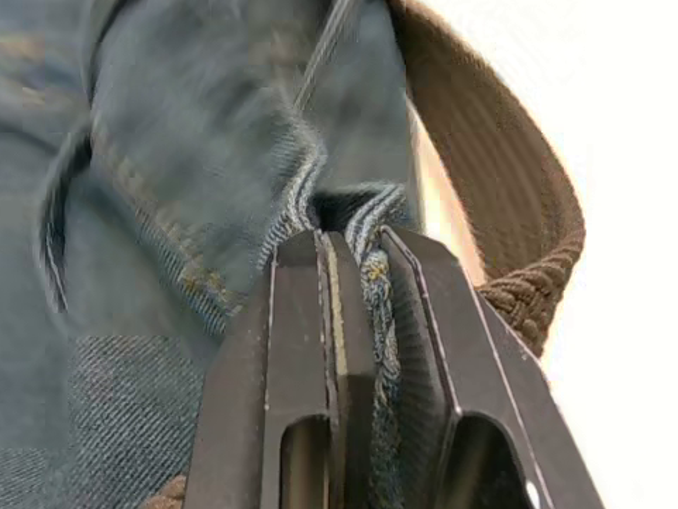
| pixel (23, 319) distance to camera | 14 cm |
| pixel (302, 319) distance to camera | 7 cm |
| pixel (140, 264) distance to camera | 13 cm |
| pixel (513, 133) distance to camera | 15 cm |
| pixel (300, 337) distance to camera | 6 cm |
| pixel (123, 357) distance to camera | 11 cm |
